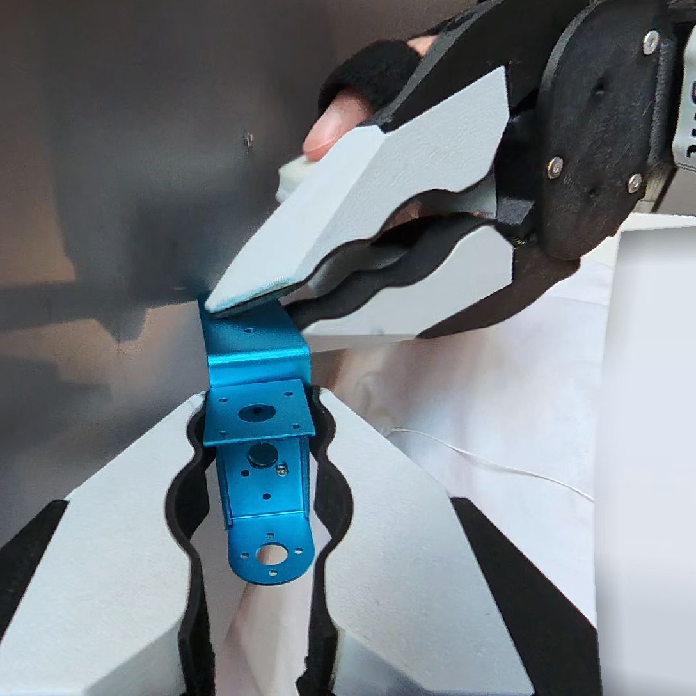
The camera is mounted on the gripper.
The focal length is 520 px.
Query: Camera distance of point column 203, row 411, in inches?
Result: Looks like 4.5 in.
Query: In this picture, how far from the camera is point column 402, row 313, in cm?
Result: Around 17.2 cm.
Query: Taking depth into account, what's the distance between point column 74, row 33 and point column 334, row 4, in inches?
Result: Just about 6.0 in.
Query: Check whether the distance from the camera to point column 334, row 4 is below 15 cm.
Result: No
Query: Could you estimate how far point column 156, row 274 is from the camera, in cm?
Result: It's about 14.8 cm away.
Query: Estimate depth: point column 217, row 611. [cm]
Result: It's roughly 22.2 cm from the lens.
